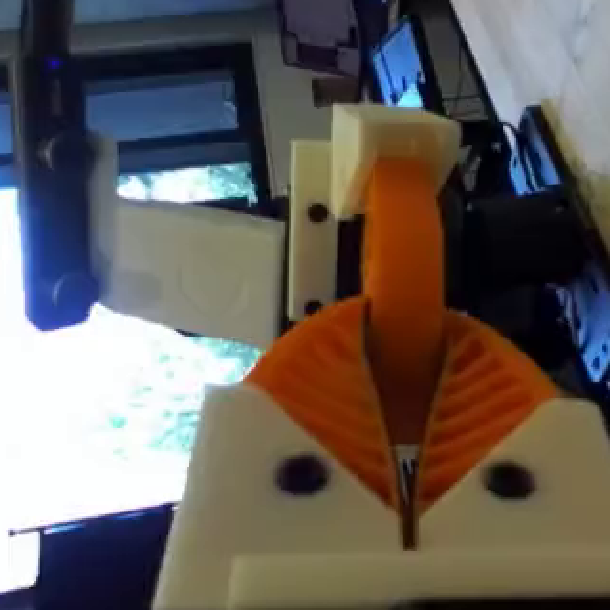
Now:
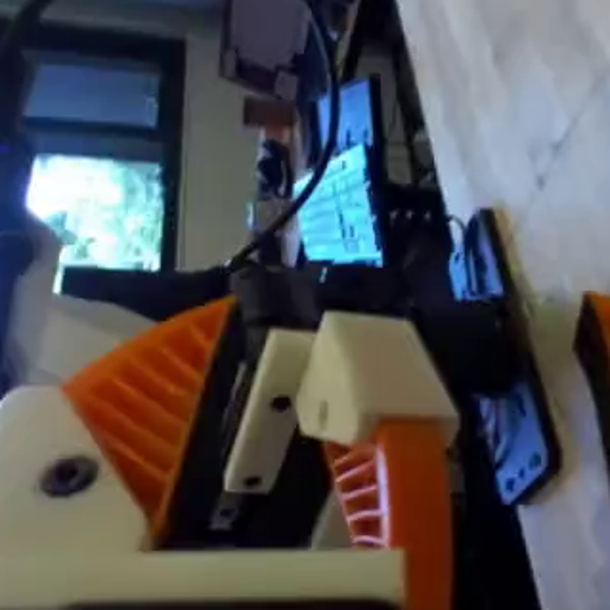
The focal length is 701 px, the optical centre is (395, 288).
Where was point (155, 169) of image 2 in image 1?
[245, 167]
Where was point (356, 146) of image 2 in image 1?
[410, 87]
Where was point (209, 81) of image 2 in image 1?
[277, 73]
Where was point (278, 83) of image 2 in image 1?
[340, 58]
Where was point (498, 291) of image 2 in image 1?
[556, 181]
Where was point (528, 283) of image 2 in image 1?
[583, 165]
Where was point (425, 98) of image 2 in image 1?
[464, 20]
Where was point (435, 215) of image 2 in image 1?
[498, 138]
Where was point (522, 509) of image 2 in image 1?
out of view
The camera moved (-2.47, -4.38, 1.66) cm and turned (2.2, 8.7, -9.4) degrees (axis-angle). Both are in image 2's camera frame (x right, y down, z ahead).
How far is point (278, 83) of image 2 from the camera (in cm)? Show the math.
In image 1: (340, 58)
Lens distortion: small
Without the rotation = (340, 58) rotated by (-2.2, -8.7, 9.4) degrees = (269, 69)
Disparity in y = 69 - 83 = -14 px
Pixels from centre = 69 - 288 = -219 px
Depth = (focal length * move down - pixels from centre * move ahead) / disparity = (701 * (-4.38) - (-219) * 1.66) / (-14) = (-3070.38 - (-363.54)) / (-14) = -2706.84 / (-14) = 193.3 cm
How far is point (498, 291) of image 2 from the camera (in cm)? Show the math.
In image 1: (556, 181)
Lens distortion: small
Without the rotation = (556, 181) rotated by (-2.2, -8.7, 9.4) degrees = (459, 229)
Disparity in y = 229 - 291 = -62 px
Pixels from centre = 229 - 288 = -59 px
Depth = (focal length * move down - pixels from centre * move ahead) / disparity = (701 * (-4.38) - (-59) * 1.66) / (-62) = (-3070.38 - (-97.94)) / (-62) = -2972.44 / (-62) = 47.9 cm
